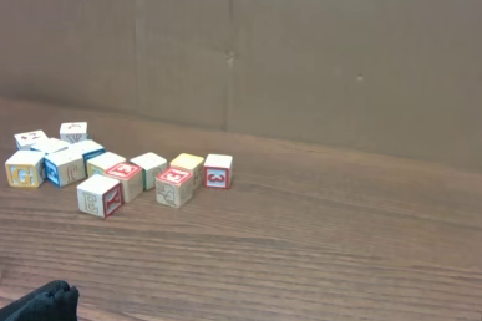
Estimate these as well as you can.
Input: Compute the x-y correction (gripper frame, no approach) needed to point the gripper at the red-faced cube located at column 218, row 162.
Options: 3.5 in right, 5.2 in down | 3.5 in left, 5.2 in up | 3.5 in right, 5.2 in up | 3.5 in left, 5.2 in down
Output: 3.5 in left, 5.2 in down
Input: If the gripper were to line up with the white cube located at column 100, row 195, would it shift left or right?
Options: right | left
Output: left
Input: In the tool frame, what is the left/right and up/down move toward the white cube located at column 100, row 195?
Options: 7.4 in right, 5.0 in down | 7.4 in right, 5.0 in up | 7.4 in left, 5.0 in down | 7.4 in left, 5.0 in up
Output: 7.4 in left, 5.0 in down
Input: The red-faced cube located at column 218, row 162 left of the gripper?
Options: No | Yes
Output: Yes
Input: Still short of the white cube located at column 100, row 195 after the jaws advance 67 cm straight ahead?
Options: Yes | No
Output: No
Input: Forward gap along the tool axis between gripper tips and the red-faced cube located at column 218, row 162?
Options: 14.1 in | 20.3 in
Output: 14.1 in
